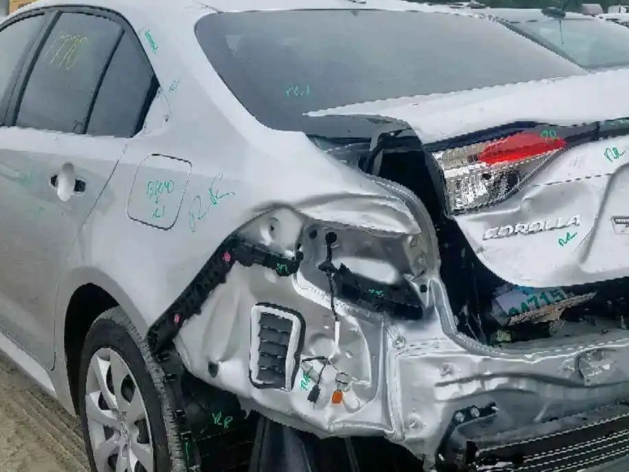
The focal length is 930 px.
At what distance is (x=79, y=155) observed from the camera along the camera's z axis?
2997 millimetres

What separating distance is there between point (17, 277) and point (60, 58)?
811 mm

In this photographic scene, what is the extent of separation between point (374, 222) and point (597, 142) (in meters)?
0.60

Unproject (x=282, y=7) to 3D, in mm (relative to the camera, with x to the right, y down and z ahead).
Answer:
(-110, -786, 3206)

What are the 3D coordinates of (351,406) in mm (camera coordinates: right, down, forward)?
(84, 387, 2115)

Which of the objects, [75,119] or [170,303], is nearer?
[170,303]

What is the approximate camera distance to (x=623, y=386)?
2356mm

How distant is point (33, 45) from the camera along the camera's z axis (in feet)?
12.1

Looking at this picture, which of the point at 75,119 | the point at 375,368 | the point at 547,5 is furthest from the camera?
the point at 547,5

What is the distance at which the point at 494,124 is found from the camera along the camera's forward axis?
2.14 metres

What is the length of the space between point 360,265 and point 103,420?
116 cm

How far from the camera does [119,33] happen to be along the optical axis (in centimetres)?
310

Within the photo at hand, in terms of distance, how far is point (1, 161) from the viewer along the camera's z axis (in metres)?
3.53

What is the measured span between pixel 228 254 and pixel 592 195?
886 millimetres

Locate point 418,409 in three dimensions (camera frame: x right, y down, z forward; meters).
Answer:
(0.23, 0.39, 2.08)

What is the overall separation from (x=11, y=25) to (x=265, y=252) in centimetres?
234

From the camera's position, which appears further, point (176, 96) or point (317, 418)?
point (176, 96)

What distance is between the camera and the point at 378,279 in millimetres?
2158

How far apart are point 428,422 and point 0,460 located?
2.03 meters

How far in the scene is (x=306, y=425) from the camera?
216 centimetres

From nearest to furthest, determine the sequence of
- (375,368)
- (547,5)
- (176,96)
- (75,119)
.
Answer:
1. (375,368)
2. (176,96)
3. (75,119)
4. (547,5)

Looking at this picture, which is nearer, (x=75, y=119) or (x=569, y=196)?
(x=569, y=196)

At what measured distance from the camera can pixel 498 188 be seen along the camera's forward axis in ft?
7.15
